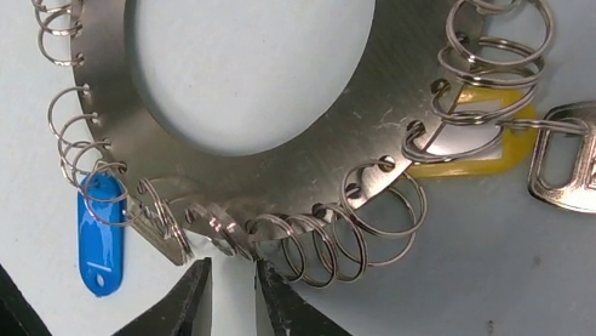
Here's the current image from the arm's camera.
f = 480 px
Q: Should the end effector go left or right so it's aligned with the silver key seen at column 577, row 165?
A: right
